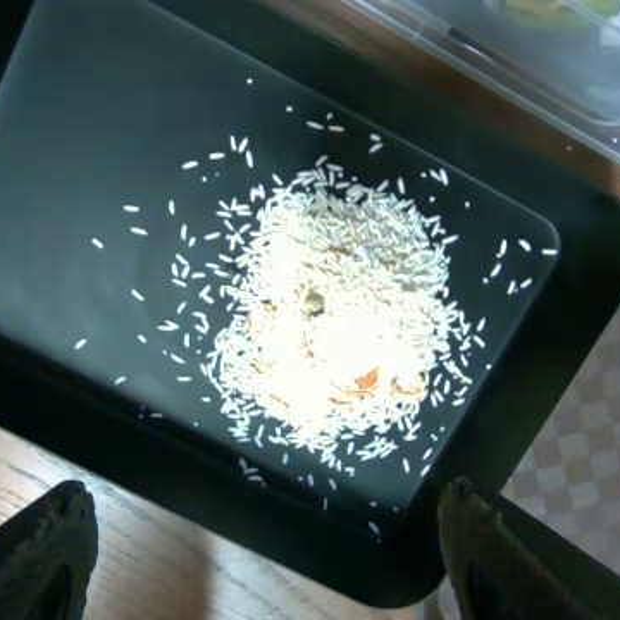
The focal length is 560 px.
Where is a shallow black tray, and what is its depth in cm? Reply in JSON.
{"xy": [54, 207], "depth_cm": 24.4}
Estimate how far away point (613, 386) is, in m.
0.252
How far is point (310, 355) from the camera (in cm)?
24.8
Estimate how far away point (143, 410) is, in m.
0.258
